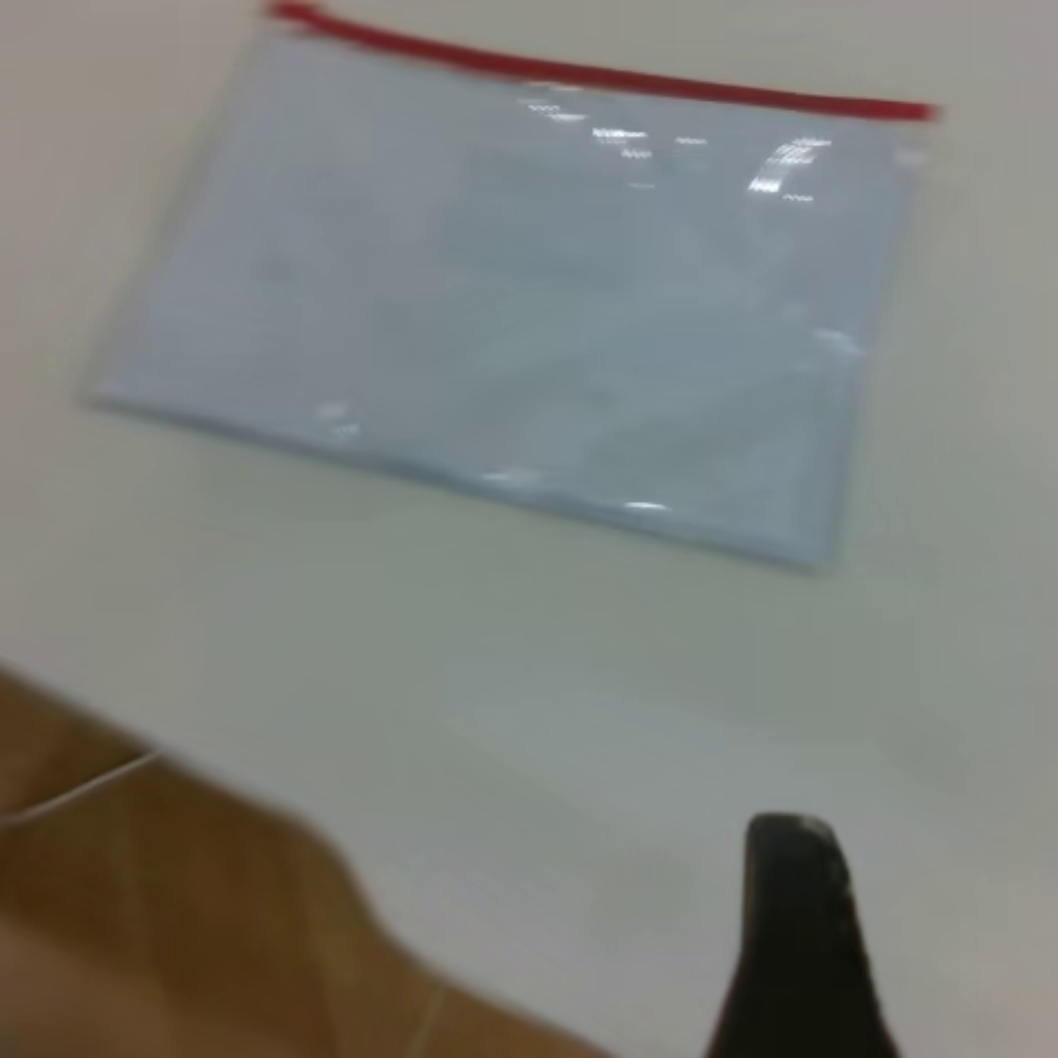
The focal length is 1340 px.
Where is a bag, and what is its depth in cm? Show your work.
Pixel: (519, 309)
Opposite edges: (187, 184), (871, 338)
Size in pixels = √((871 − 187)² + (338 − 184)²) = 701 px
True size ≈ 31.4 cm
Distance = focal length × true size / size in pixels = 1340 × 31.4 / 701 = 60.0 cm
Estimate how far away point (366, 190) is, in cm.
61.3
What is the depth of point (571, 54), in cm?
65.6
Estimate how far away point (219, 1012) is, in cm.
119.3
